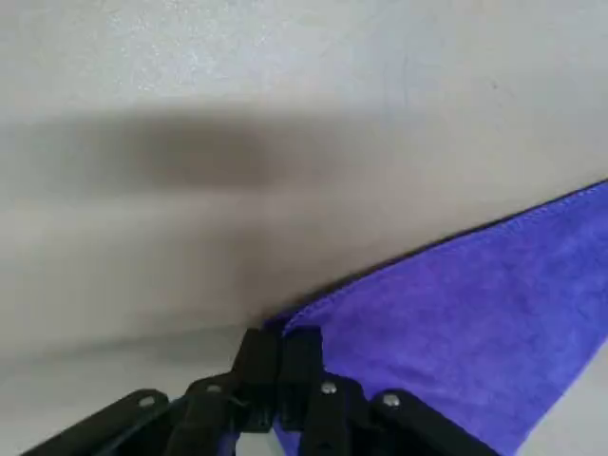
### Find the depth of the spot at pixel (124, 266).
15.3 centimetres.

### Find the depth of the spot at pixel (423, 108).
15.4 centimetres.

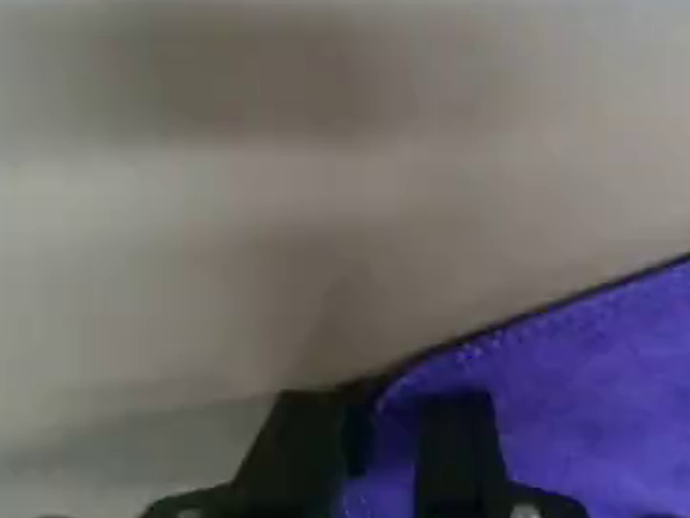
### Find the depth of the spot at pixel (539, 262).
16.4 centimetres.

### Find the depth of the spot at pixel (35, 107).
14.6 centimetres.

